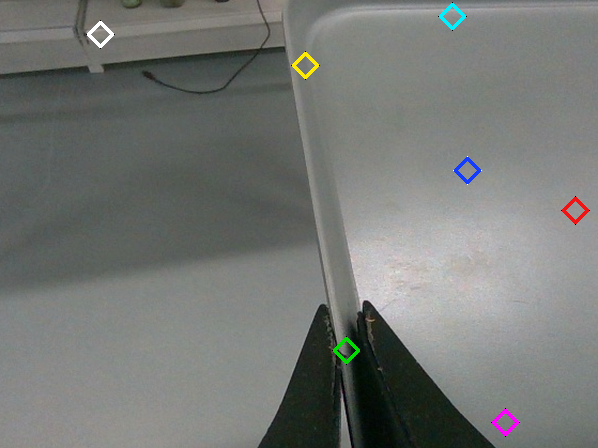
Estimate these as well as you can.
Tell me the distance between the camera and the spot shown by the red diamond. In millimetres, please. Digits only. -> 118
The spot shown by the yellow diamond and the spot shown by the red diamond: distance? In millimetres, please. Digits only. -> 91
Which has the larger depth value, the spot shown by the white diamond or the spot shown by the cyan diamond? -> spot shown by the white diamond
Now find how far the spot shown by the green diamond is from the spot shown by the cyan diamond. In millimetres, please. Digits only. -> 133
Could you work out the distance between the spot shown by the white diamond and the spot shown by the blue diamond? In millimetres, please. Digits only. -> 1419
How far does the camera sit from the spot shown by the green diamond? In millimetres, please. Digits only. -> 87
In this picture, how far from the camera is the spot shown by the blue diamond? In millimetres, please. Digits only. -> 124
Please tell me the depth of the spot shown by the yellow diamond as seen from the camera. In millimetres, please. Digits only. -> 138
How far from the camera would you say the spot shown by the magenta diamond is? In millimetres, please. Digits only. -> 96
